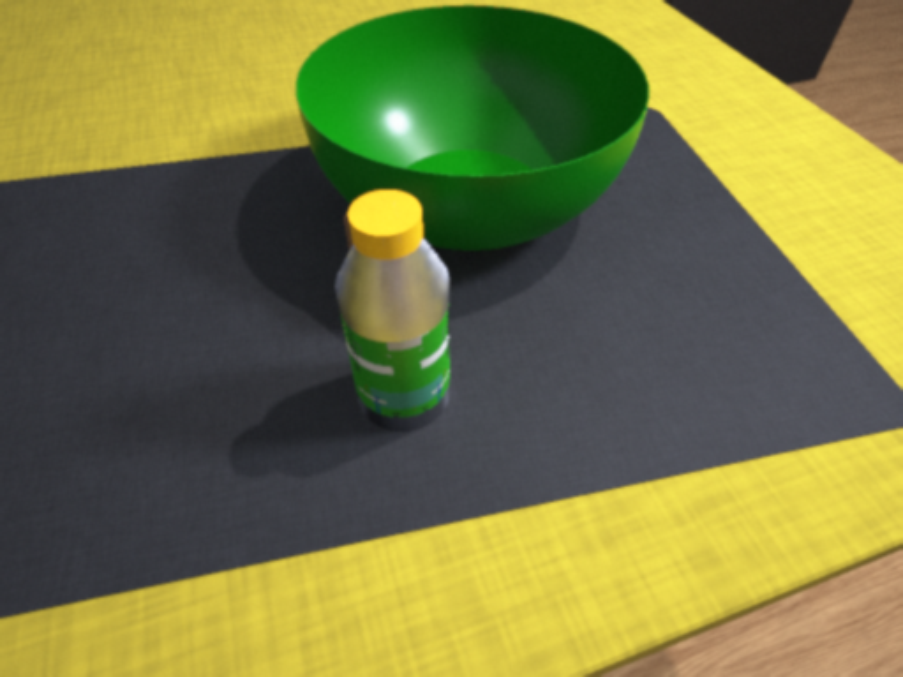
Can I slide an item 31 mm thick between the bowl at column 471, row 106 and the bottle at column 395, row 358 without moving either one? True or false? True
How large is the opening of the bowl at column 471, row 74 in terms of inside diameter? About 228 mm
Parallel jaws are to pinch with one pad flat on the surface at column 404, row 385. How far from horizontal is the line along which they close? About 0°
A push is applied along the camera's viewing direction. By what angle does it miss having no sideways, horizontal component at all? About 40°
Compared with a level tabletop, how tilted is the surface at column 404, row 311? About 64°
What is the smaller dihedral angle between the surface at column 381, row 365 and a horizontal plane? About 90°
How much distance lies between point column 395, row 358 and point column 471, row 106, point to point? About 309 mm
